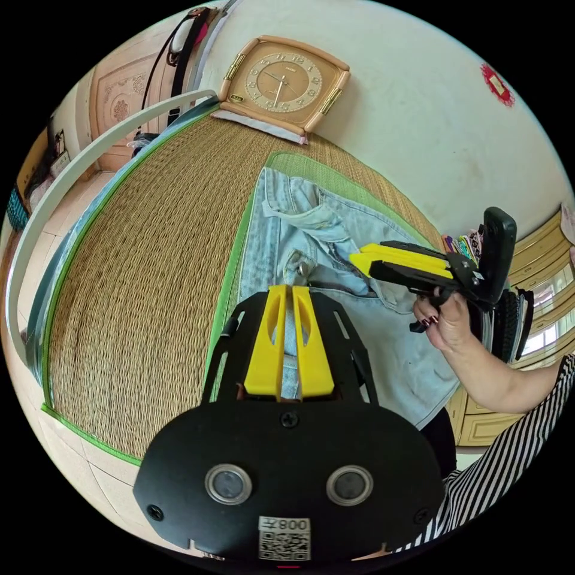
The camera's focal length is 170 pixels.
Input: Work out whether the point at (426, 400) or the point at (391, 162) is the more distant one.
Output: point at (391, 162)
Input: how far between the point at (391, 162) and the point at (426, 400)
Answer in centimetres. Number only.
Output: 94.6
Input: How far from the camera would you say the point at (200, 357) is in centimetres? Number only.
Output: 17.4
